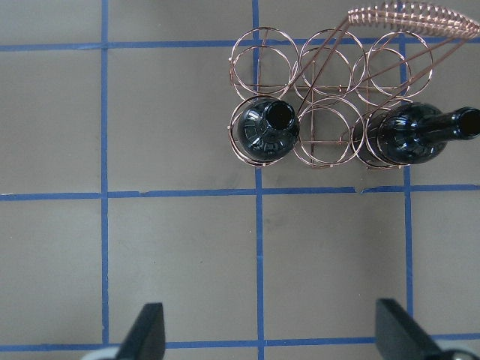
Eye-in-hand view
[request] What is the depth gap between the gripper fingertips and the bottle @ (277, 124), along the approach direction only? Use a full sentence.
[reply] The fingertips would draw even with the bottle @ (277, 124) after a forward move of 0.149 m.
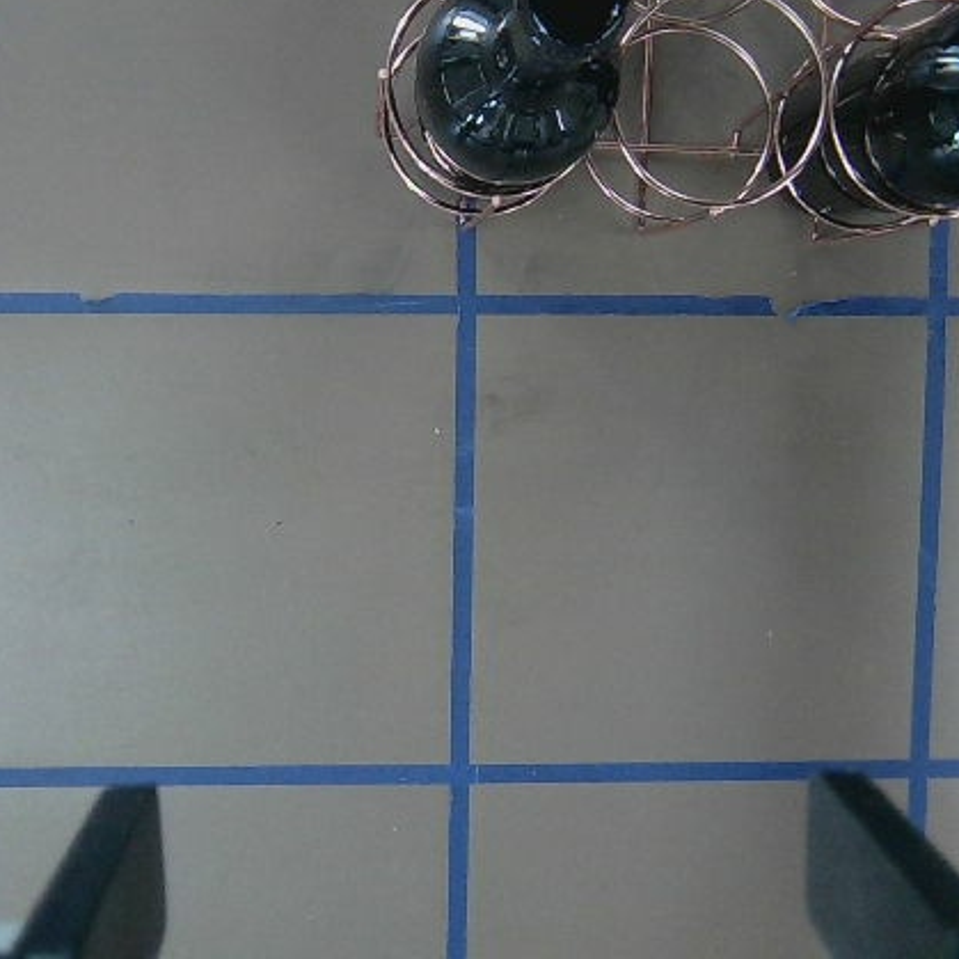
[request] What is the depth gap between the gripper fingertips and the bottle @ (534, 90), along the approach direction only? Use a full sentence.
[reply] The fingertips would draw even with the bottle @ (534, 90) after a forward move of 0.188 m.
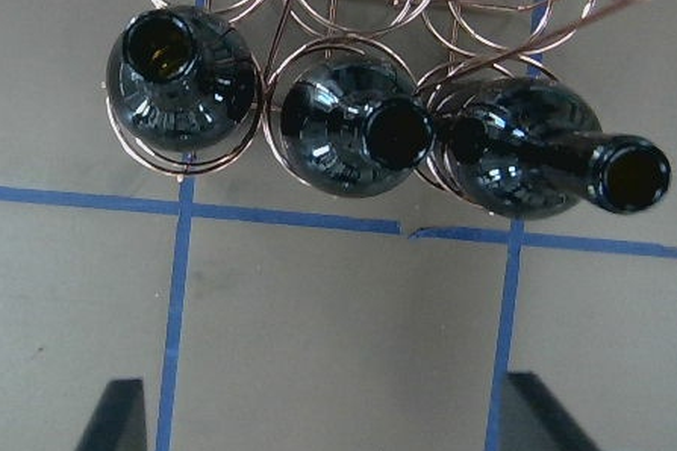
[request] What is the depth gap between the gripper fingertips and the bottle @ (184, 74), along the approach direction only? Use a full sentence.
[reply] The fingertips would draw even with the bottle @ (184, 74) after a forward move of 0.083 m.
